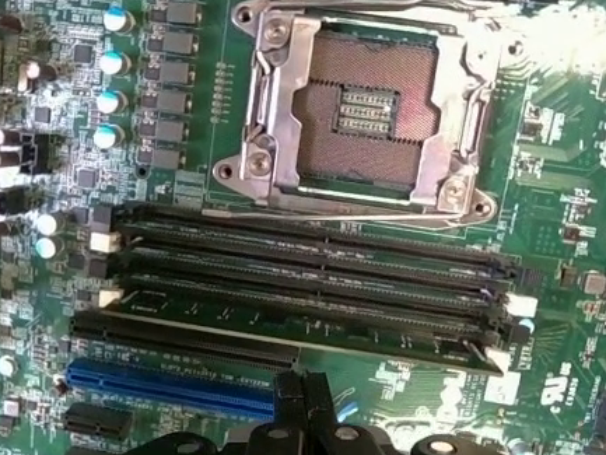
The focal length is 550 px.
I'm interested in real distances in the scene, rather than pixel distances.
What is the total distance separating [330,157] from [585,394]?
0.131 meters

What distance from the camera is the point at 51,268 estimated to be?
0.213 metres

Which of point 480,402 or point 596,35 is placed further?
point 480,402

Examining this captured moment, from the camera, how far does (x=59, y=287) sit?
8.44 inches

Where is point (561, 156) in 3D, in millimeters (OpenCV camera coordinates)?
(90, -25, 198)

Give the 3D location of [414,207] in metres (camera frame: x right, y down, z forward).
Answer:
(0.040, -0.007, 0.202)

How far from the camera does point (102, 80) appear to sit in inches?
7.85

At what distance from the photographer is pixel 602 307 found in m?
0.207

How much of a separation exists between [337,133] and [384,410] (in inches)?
4.27

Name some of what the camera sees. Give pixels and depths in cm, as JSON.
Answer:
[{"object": "CPU socket", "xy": [363, 112], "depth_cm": 19.7}, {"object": "ram", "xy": [297, 310], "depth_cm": 20.7}]

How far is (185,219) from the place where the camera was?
0.203 metres

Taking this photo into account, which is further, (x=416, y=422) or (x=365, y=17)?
(x=416, y=422)

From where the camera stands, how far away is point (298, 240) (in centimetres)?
20.3

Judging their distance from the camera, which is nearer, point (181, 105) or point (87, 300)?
point (181, 105)

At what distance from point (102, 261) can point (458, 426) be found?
14.9cm

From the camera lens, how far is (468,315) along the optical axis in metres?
0.204

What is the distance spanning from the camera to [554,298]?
207 millimetres
